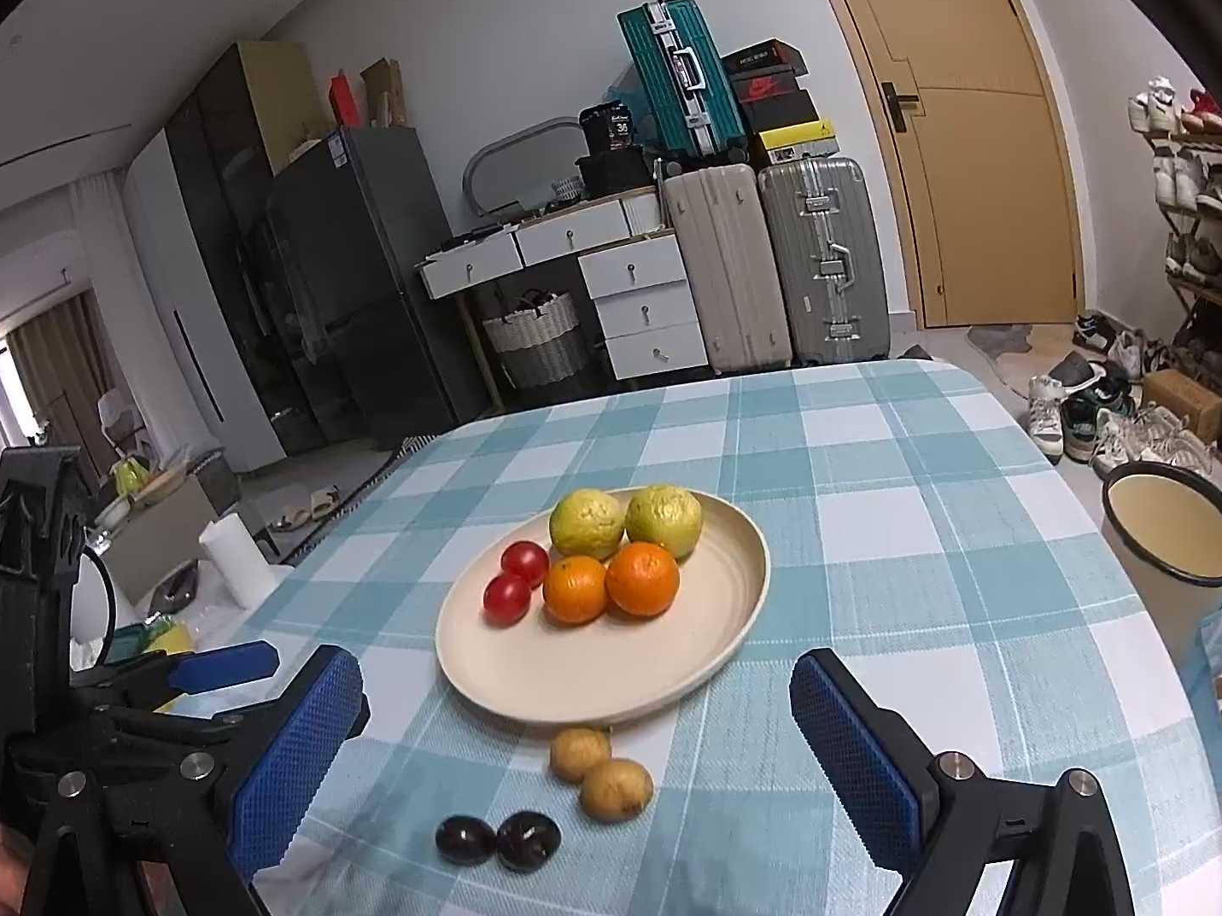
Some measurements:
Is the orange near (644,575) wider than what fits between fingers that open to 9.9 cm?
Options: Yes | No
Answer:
No
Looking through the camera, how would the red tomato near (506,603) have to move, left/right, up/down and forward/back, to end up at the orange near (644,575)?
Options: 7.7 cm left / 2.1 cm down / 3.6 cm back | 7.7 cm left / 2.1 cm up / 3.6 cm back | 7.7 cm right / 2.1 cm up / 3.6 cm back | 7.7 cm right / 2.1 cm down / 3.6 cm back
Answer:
7.7 cm right / 2.1 cm up / 3.6 cm back
